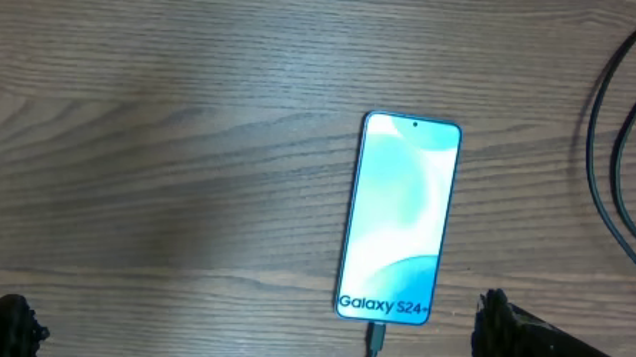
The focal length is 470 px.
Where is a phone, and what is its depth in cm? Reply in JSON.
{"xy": [410, 144], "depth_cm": 34.3}
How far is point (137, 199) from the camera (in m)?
0.336
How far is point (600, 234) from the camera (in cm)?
37.5
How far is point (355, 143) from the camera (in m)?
0.348
